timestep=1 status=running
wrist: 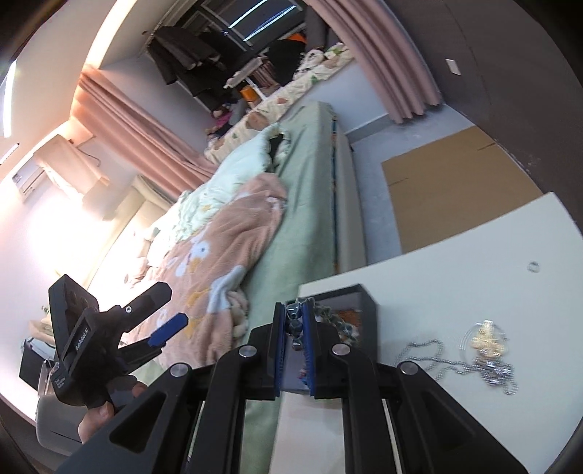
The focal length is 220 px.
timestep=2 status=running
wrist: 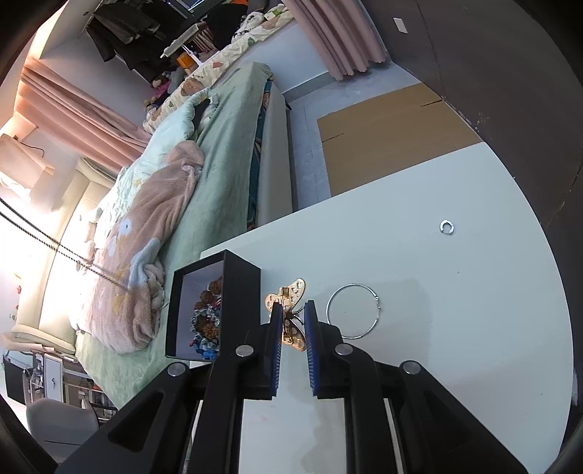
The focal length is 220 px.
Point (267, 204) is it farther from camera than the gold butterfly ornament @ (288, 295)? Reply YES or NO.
YES
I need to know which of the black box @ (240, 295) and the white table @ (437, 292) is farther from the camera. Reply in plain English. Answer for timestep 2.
Between the black box @ (240, 295) and the white table @ (437, 292), the one lying at greater depth is the black box.
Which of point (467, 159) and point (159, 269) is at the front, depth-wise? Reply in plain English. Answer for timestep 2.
Between point (467, 159) and point (159, 269), the one more in the foreground is point (467, 159).
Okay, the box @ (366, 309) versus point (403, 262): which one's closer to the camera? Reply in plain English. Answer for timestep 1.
Between the box @ (366, 309) and point (403, 262), the one closer to the camera is the box @ (366, 309).
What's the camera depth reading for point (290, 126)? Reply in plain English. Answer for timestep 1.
Measured from the camera, point (290, 126) is 118.0 centimetres away.
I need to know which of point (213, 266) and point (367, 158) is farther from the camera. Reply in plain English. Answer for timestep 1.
Checking point (213, 266) against point (367, 158), the farther from the camera turns out to be point (367, 158).
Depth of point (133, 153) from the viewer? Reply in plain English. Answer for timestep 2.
Point (133, 153) lies at roughly 156.7 centimetres from the camera.
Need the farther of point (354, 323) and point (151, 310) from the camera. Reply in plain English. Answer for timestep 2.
Of point (354, 323) and point (151, 310), the one farther from the camera is point (151, 310).
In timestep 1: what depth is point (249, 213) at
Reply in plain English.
Along the camera's viewing axis, point (249, 213) is 58.6 centimetres out.
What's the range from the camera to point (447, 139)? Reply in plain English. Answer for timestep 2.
The distance from the camera to point (447, 139) is 65.1 centimetres.
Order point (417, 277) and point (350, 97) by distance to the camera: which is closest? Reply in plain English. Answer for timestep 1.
Of point (417, 277) and point (350, 97), nearest the camera position is point (417, 277).
